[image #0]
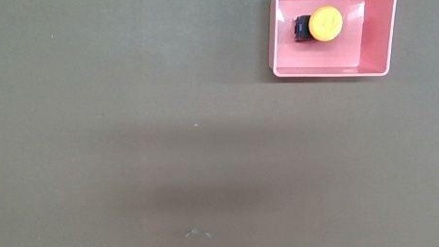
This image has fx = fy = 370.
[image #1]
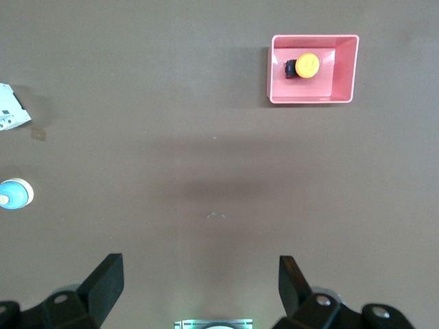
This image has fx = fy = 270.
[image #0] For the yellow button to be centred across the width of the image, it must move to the left.
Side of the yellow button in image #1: right.
